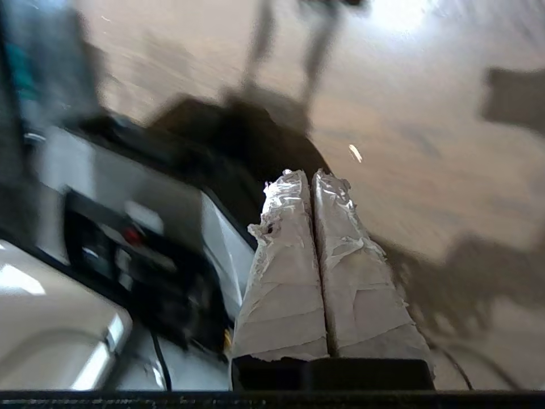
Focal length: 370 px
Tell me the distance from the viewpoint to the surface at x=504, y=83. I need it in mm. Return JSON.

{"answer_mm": 437}

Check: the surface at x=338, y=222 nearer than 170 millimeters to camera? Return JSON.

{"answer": true}

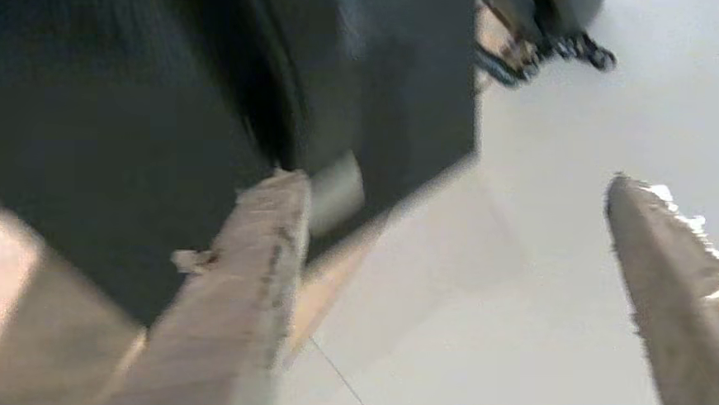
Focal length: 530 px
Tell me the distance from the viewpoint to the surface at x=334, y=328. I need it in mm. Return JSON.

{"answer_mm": 539}

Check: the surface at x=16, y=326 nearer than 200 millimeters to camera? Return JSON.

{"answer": false}

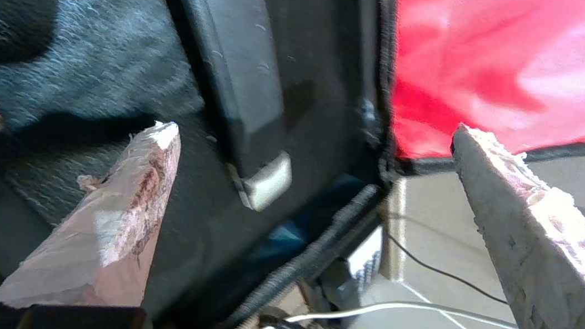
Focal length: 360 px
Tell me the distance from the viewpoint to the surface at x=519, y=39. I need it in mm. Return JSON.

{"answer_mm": 199}

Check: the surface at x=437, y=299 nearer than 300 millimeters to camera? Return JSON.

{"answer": false}

